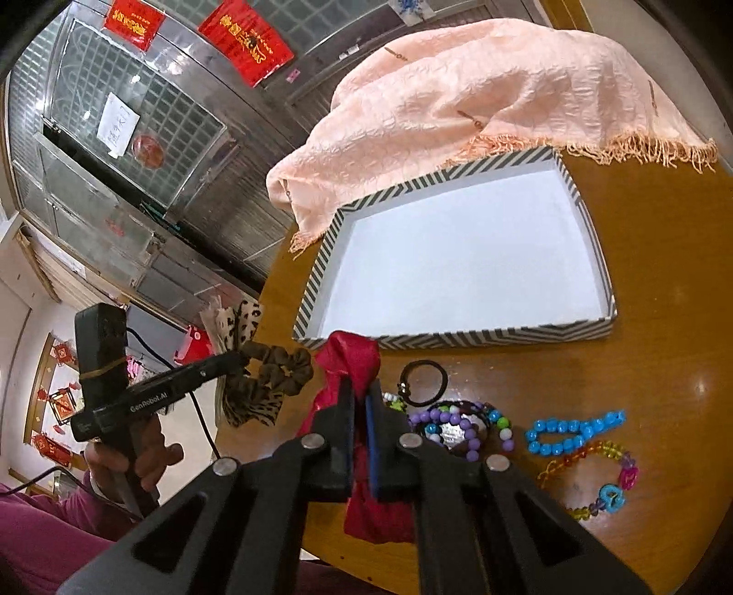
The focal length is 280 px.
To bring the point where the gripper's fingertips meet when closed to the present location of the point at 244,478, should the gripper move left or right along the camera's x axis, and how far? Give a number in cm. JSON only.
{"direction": "left", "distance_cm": 3.2}

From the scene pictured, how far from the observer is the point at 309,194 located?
19.03 inches

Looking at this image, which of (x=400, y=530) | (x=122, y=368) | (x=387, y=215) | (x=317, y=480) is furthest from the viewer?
(x=387, y=215)

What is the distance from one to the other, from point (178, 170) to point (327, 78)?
2.392ft

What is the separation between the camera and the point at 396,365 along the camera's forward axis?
0.271 m

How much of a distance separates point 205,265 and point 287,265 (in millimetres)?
1043

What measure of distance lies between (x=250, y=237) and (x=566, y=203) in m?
1.249

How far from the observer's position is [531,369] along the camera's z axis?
188 millimetres

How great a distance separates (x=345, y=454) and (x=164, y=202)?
1433mm

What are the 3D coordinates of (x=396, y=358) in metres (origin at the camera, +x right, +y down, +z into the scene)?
(0.043, 0.045, 0.275)

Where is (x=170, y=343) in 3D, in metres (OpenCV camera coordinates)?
(-2.000, 0.326, 2.573)

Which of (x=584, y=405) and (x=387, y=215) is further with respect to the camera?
(x=387, y=215)

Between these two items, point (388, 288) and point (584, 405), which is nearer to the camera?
point (584, 405)

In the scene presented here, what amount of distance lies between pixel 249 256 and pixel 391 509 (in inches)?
56.32

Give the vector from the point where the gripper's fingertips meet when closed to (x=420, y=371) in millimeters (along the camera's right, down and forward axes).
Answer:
(61, 18, 123)

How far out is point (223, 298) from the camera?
1.687m

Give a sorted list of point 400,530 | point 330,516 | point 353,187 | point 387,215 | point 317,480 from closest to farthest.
point 317,480, point 400,530, point 330,516, point 387,215, point 353,187

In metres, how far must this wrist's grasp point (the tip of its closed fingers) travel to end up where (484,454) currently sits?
0.132

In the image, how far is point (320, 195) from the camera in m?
0.487

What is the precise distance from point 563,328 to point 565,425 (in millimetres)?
70

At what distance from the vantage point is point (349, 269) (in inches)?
15.27

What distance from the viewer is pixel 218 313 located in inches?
9.77

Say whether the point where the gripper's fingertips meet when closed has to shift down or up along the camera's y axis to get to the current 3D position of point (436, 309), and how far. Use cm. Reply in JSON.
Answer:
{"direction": "up", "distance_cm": 4.0}

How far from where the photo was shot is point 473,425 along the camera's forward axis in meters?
0.192

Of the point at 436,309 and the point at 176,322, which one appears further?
the point at 176,322

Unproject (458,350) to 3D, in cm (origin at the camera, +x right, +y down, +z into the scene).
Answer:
(9.3, 3.4, 23.9)

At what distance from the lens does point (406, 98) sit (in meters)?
0.345
